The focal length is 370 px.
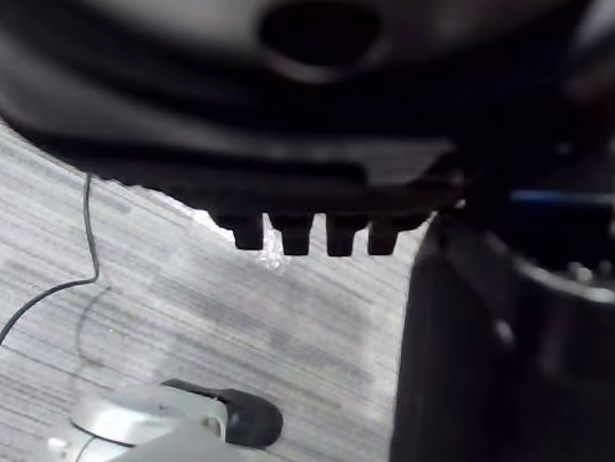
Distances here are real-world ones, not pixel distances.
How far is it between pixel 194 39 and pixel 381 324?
0.708m

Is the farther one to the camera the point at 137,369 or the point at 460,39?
the point at 137,369

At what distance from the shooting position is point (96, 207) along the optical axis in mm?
594

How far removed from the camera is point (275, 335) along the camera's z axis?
0.625 meters

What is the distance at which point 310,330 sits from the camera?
2.135 feet

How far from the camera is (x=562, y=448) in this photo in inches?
1.74

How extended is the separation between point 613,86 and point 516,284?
0.091ft

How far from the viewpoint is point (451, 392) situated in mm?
54

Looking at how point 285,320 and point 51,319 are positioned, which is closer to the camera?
point 51,319

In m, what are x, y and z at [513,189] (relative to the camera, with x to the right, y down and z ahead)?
(0.032, -0.006, 0.057)

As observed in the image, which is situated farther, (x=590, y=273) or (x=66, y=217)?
(x=66, y=217)

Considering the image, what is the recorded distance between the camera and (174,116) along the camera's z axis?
0.169ft

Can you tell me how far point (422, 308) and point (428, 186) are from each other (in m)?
0.020

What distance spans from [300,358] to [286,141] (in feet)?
2.045

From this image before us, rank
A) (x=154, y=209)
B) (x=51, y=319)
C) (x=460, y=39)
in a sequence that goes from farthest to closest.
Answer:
(x=154, y=209) → (x=51, y=319) → (x=460, y=39)

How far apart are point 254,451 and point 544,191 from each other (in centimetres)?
63.0

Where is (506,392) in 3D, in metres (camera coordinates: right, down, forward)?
(0.027, 0.022, 0.048)

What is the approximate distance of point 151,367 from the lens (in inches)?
21.53

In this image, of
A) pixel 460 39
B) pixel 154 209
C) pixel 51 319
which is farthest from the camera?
pixel 154 209

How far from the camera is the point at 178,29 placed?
0.045 meters

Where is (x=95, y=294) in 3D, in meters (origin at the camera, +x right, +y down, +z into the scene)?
(-0.311, 0.095, 0.554)

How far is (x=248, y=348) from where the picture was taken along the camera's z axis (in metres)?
0.603

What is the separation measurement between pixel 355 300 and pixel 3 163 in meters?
0.594
